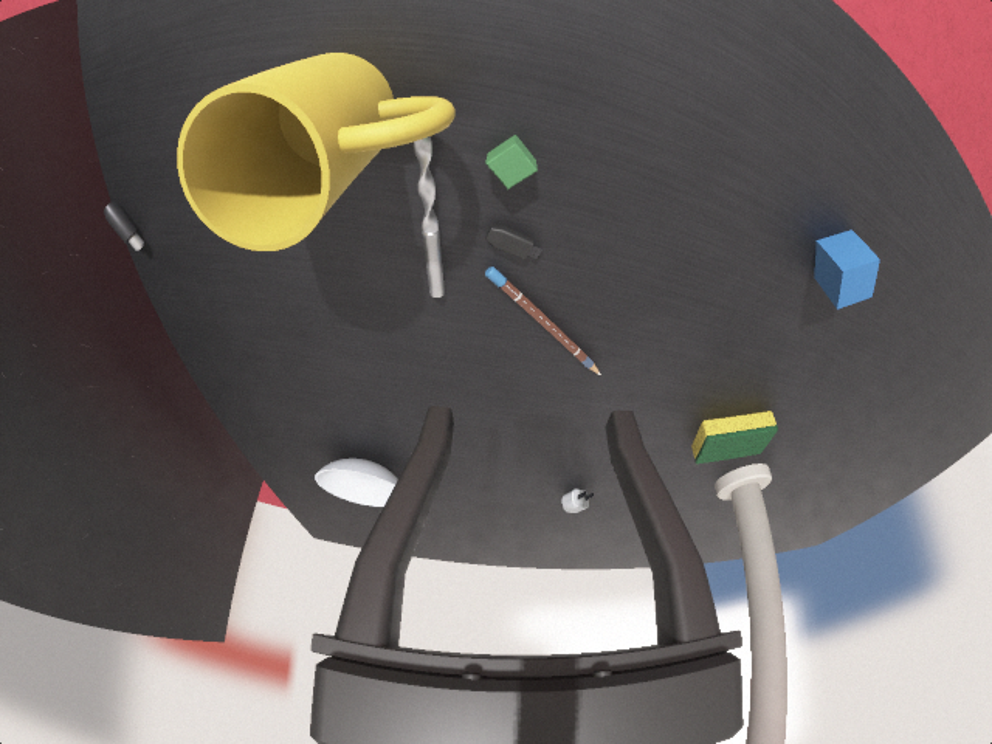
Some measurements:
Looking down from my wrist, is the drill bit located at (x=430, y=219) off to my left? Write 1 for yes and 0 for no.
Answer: 1
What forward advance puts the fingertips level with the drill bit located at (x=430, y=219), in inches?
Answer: 4.5in
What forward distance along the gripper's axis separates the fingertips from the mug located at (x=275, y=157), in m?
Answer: 0.101m
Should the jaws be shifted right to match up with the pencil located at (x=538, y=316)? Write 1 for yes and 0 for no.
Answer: 1
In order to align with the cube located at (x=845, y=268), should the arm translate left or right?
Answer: right
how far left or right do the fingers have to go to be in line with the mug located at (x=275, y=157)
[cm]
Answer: 13.0cm left
